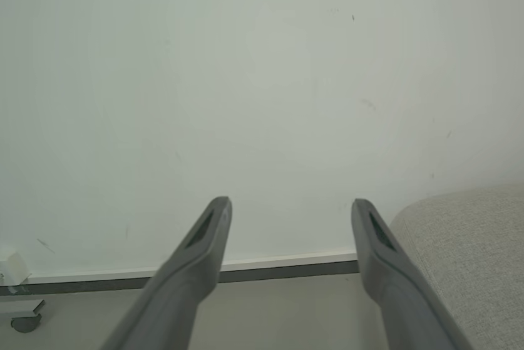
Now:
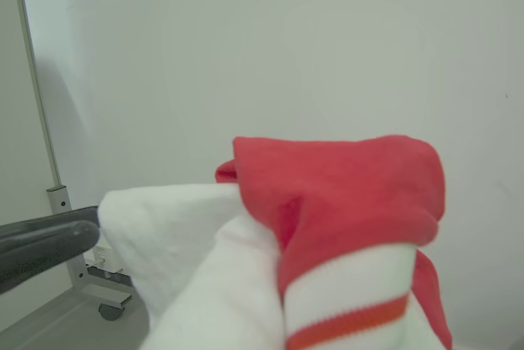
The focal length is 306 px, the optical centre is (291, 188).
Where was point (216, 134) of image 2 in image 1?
[83, 106]
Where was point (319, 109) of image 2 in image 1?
[186, 57]
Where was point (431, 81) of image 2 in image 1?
[284, 11]
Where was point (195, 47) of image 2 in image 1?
[28, 11]
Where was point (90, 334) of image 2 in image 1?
out of view
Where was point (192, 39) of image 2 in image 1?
[23, 3]
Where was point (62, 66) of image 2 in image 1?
out of view
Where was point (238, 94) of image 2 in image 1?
[94, 56]
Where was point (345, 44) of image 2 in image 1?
out of view
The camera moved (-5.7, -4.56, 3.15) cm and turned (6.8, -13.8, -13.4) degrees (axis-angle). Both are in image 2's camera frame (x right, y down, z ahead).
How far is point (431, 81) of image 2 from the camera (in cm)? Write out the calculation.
Same point in image 1: (284, 11)
Lens distortion: small
With the camera's turn undone = (284, 11) rotated by (-6.8, 13.8, 13.4) degrees = (393, 62)
Disparity in x = 393 - 431 = -38 px
Pixels from centre = 393 - 291 = 102 px
Depth = (focal length · move right - pixels from centre · move ahead) / disparity = (306 · (-5.7) - 102 · 3.15) / (-38) = (-1744.2 - 321.3) / (-38) = -2065.5 / (-38) = 54.4 cm
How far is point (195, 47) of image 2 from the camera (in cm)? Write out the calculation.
Same point in image 1: (28, 11)
Lens distortion: too large to triangulate
Depth by eye ≈ 68.8 cm
